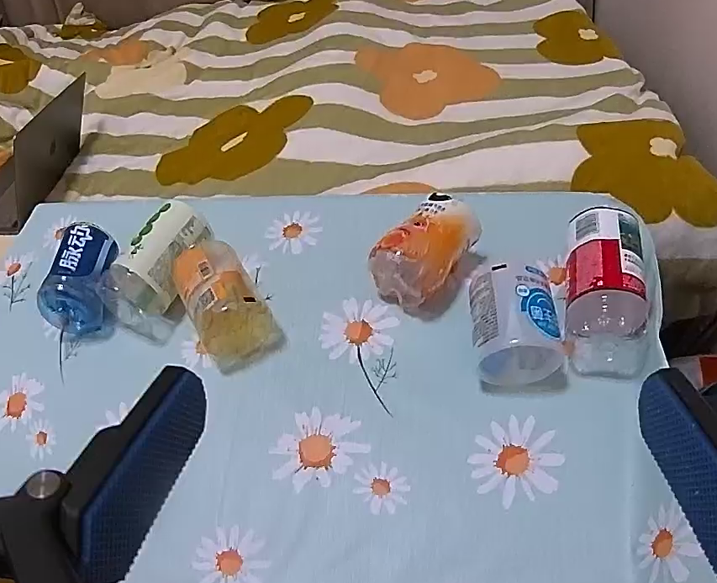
**Question:** Estimate how far the point at column 667, row 69 lies from the point at column 623, row 29 in the physical scene. [cm] Number only.
**Answer:** 27.5

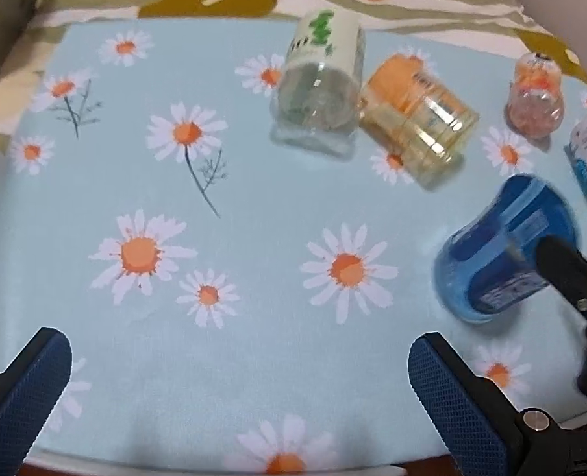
**Question:** Estimate how far the point at column 160, row 240 lies from the point at column 100, row 388 in the physical scene. [cm] Number only.
**Answer:** 10.2

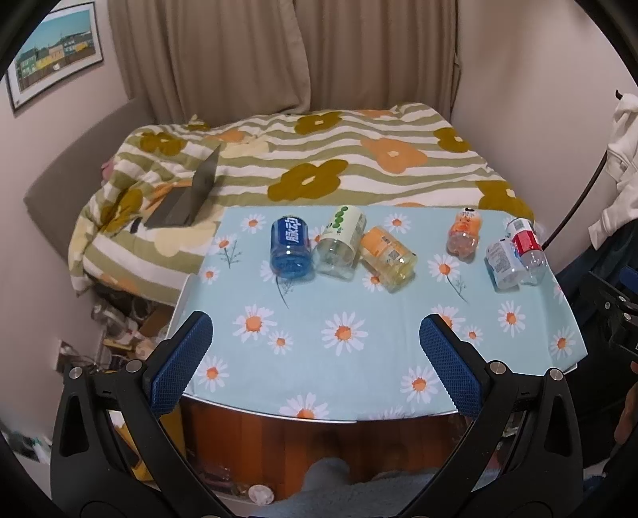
**Question:** Estimate how far the point at column 341, row 73 lies from the point at column 371, row 241 in the physical scene. [cm] Number only.
**Answer:** 140.8

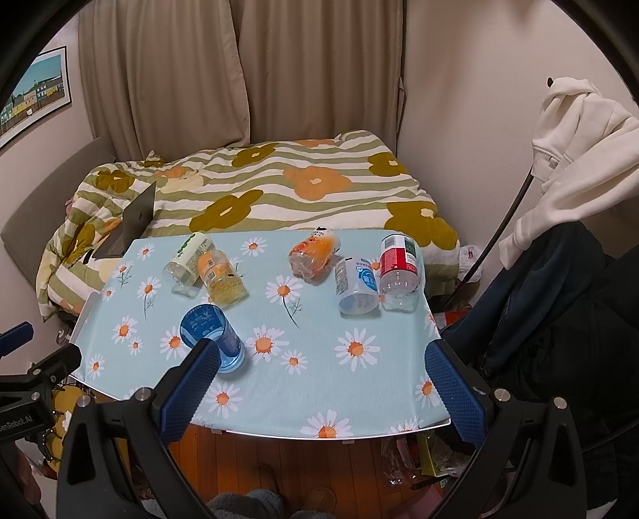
**Question:** Estimate how far the point at column 176, row 103 lies from the point at column 300, row 287 in the physical scene. [cm] Number only.
**Answer:** 160.6

